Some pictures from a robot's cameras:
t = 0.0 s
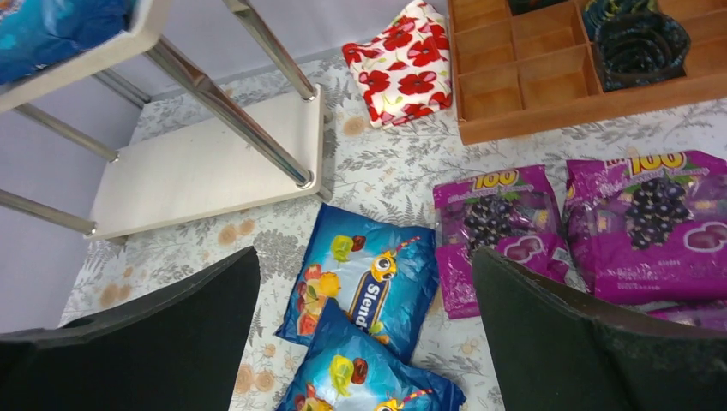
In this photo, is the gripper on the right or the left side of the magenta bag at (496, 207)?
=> left
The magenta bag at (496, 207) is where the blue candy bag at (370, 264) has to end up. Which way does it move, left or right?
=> right
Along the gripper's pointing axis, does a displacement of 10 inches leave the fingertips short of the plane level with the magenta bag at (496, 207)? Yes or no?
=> no
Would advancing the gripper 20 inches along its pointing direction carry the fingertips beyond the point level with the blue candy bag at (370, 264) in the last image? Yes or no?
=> yes
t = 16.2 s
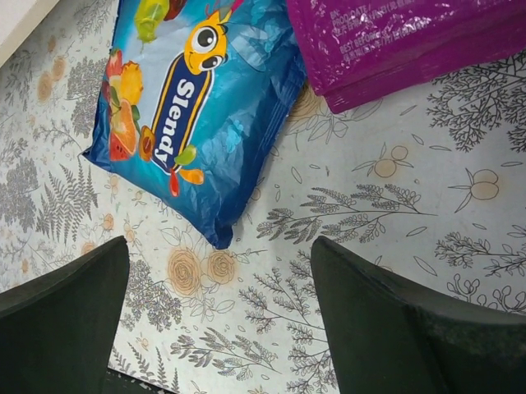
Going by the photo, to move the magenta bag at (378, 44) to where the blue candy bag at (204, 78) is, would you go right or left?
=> left
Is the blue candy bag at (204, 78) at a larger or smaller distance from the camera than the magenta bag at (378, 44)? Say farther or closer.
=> farther
